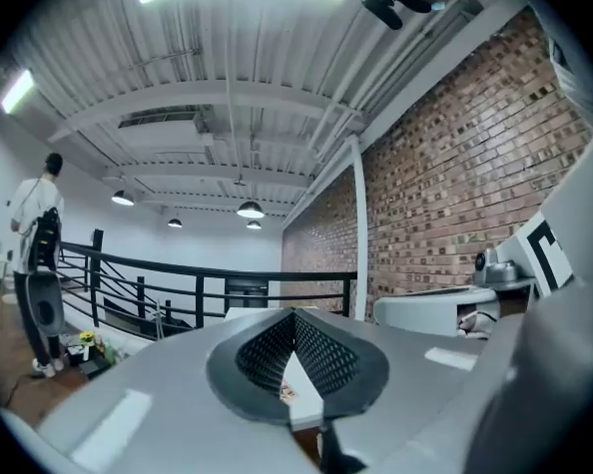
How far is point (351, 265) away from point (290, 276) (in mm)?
815

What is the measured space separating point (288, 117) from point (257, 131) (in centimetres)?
53.5

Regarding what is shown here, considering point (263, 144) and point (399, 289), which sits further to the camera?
point (263, 144)

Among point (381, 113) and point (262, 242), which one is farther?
point (262, 242)

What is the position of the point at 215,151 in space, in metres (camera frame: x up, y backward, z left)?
(1.639, -2.434, 1.543)

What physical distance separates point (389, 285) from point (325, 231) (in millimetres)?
1490

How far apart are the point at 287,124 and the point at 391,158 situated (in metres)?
1.546

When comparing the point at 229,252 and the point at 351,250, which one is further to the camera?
the point at 229,252

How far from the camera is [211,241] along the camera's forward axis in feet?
16.602

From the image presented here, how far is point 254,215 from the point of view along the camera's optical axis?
283.5 centimetres

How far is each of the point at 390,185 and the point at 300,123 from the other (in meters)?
1.549

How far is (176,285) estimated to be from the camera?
4378mm

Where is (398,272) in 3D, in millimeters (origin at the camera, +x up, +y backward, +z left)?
(-293, -1081, -830)

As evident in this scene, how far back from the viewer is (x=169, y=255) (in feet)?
15.163

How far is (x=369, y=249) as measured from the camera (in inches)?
57.06

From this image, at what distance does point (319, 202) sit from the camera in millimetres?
2853

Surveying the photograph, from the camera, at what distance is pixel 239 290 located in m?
6.346

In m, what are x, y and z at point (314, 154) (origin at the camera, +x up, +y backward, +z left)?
(1.303, -2.190, -0.294)

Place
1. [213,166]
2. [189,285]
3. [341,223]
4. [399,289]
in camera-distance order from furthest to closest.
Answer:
[189,285] > [213,166] > [341,223] > [399,289]

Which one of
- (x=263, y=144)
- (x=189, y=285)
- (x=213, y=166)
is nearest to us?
(x=263, y=144)

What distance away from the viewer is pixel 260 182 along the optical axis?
3051mm

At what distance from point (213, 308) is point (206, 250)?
2426 millimetres

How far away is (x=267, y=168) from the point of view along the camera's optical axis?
10.063 feet
